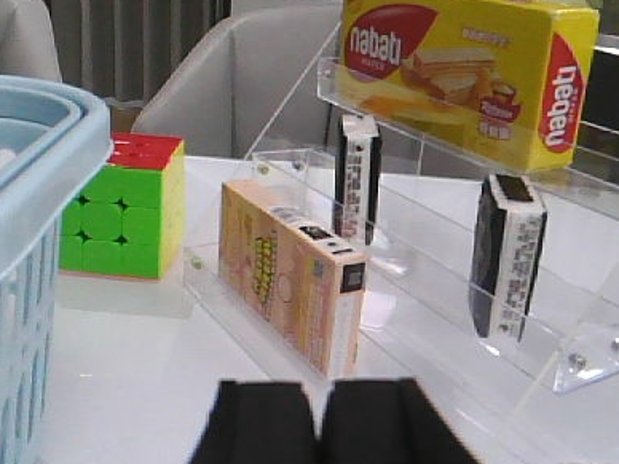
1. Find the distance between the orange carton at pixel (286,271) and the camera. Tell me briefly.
Roughly 504 mm from the viewpoint.
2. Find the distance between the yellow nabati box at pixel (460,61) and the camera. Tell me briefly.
Roughly 468 mm from the viewpoint.
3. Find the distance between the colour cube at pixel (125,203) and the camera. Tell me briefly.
Roughly 579 mm from the viewpoint.
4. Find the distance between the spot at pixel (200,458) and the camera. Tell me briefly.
Roughly 94 mm from the viewpoint.
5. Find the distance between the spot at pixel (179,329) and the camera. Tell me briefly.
Roughly 541 mm from the viewpoint.
